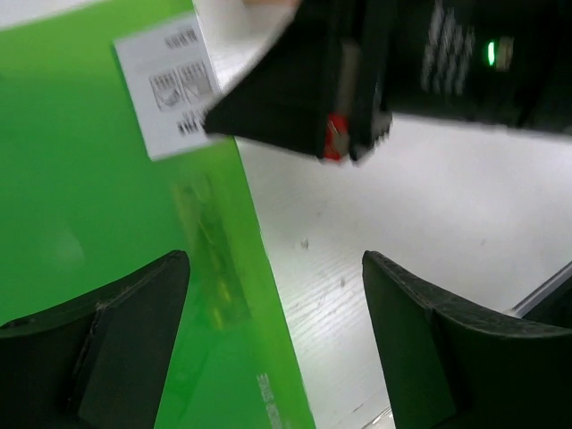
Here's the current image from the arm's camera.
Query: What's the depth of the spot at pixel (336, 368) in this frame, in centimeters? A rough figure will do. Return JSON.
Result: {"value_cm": 29}
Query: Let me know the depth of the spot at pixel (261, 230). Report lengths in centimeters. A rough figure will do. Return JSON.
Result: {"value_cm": 27}
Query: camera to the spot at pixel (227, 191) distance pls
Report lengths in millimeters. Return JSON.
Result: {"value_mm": 265}
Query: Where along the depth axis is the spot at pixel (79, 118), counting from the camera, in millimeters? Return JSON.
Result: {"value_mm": 238}
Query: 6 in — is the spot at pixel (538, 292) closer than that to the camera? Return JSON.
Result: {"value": false}
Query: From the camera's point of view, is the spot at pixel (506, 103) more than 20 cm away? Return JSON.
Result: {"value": false}
